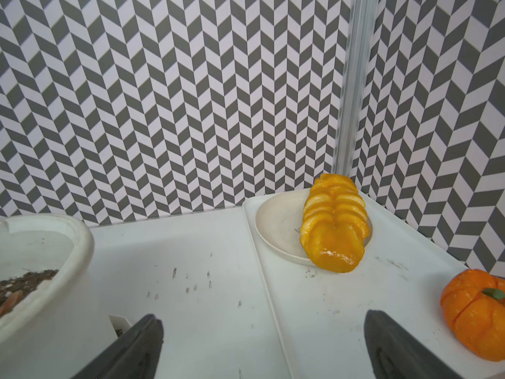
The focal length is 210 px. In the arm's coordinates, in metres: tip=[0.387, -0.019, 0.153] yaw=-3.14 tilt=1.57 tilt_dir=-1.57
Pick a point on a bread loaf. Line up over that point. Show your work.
Bread loaf: at (332, 229)
Where the gripper would land: below the image
Offset right in the image ~ 0.104 m
Offset up in the image ~ 0.173 m
Image right, in the arm's axes = (cos(yaw), sin(yaw)) = (cos(-3.14), sin(-3.14)) = (-1.000, -0.002)
Image up, in the arm's axes = (-sin(yaw), cos(yaw)) = (0.002, -1.000)
Move = offset right * image right + offset up * image up = 0.104 * (-1.000, -0.002) + 0.173 * (0.002, -1.000) = (-0.104, -0.173) m
Target = tip + move = (0.387, -0.019) + (-0.104, -0.173) = (0.283, -0.192) m
Length of the move = sqrt((-0.104)**2 + (-0.173)**2) = 0.202 m
Lined up to begin with (within 0.02 m)? 0.202 >= 0.02, so no
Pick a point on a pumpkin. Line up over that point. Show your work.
Pumpkin: at (490, 324)
Where the gripper would land: below the image
Offset right in the image ~ 0.216 m
Offset up in the image ~ 0.065 m
Image right, in the arm's axes = (cos(yaw), sin(yaw)) = (cos(-3.14), sin(-3.14)) = (-1.000, -0.002)
Image up, in the arm's axes = (-sin(yaw), cos(yaw)) = (0.002, -1.000)
Move = offset right * image right + offset up * image up = 0.216 * (-1.000, -0.002) + 0.065 * (0.002, -1.000) = (-0.216, -0.065) m
Target = tip + move = (0.387, -0.019) + (-0.216, -0.065) = (0.171, -0.084) m
Length of the move = sqrt((-0.216)**2 + (-0.065)**2) = 0.226 m
Lined up to begin with (within 0.02 m)? 0.226 >= 0.02, so no
